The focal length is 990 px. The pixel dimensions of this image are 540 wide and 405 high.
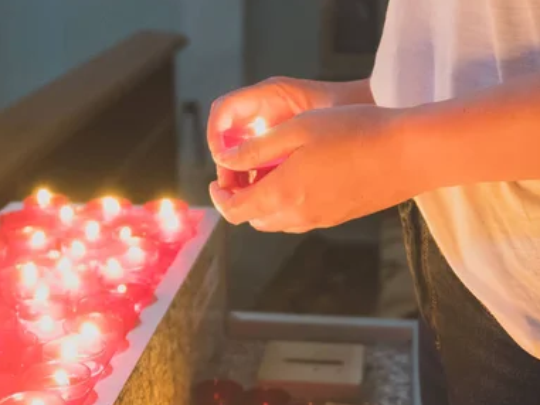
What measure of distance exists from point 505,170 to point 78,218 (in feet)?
2.96

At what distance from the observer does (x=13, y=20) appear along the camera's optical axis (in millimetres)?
3720

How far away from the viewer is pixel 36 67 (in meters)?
3.76

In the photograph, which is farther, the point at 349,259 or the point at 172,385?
the point at 349,259

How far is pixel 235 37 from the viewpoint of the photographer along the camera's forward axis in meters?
3.59

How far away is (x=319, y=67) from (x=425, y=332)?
271cm

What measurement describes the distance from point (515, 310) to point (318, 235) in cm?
316

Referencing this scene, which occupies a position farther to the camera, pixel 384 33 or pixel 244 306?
pixel 244 306

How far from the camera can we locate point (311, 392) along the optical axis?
1553 millimetres

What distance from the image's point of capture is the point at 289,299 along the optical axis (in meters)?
3.53

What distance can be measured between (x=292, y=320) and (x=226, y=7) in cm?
204

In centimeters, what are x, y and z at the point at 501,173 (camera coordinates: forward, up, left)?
(72, 2, -17)

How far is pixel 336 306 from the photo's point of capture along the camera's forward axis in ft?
11.4

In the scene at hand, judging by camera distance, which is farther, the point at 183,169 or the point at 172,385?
the point at 183,169

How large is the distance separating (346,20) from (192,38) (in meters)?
0.63

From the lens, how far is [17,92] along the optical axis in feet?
12.4

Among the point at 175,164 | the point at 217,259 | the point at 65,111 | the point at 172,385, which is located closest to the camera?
the point at 172,385

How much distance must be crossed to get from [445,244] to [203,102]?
2.87 m

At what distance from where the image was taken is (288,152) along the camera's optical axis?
0.78 meters

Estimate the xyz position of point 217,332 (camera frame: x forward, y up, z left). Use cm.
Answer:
(165, -22, 9)

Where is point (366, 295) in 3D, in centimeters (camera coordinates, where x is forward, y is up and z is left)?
(358, -34, -35)

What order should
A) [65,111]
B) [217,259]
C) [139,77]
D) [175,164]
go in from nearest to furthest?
[217,259], [65,111], [139,77], [175,164]

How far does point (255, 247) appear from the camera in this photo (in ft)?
12.3
